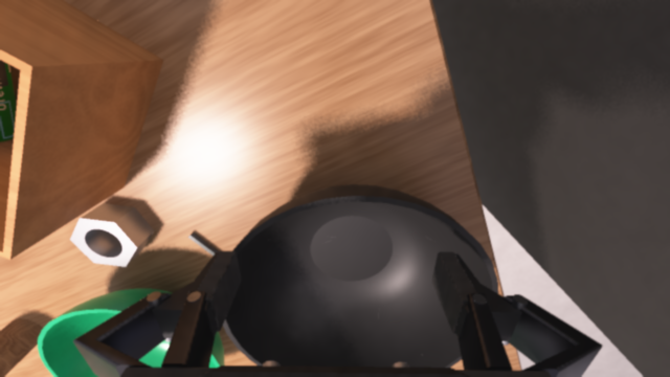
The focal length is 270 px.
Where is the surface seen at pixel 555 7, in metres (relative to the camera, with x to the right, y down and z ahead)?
(0.183, -0.150, 0.226)

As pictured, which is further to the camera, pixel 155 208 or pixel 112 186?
pixel 155 208

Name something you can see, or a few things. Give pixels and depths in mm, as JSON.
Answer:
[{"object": "bowl", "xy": [350, 281], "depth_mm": 223}, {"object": "nut", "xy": [106, 242], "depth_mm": 202}]

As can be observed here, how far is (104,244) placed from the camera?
20.0 cm

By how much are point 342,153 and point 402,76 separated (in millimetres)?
57

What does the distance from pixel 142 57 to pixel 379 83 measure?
0.127m

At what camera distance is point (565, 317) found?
1.347 metres

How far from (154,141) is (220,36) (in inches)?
3.17

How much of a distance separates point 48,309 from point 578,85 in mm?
510

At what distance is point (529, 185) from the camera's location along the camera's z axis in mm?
387

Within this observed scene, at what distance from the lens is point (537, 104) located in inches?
11.72

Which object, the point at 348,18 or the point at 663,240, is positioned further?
the point at 663,240

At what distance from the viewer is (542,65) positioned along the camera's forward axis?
267 mm

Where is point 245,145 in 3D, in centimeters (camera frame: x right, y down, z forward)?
(-5.8, -2.8, 17.7)

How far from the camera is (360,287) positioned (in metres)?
0.224

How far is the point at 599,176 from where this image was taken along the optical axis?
25.1 centimetres

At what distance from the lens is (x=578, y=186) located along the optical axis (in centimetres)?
28.5

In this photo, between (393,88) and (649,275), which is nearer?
(393,88)
